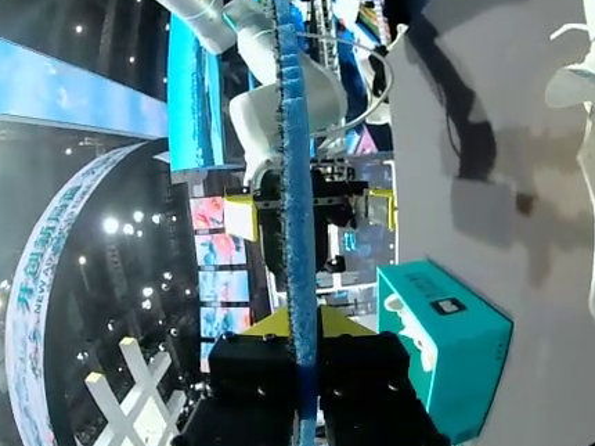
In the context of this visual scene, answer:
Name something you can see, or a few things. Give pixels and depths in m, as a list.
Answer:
- insole (298, 216): 0.076 m

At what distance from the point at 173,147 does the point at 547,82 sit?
9.150 ft

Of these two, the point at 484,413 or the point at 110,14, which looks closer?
the point at 484,413

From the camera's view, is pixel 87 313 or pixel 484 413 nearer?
pixel 484 413

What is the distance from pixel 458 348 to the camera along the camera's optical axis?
34.4cm

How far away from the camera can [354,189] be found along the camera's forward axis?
259 mm

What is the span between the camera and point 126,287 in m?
4.61

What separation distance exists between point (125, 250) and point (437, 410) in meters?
5.43

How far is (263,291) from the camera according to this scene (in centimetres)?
657.2

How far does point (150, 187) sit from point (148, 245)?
1134mm

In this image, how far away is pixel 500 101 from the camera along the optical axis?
32.9cm

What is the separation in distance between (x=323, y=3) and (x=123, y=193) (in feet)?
14.43

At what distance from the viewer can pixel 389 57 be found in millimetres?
799

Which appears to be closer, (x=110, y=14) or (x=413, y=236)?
(x=413, y=236)

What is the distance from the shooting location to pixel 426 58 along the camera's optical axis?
1.790ft

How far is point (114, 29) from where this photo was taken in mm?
3446

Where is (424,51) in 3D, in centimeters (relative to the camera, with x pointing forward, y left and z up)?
(54.6, -28.7, 39.3)

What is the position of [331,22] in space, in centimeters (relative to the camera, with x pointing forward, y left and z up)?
(211.0, -26.3, 173.4)
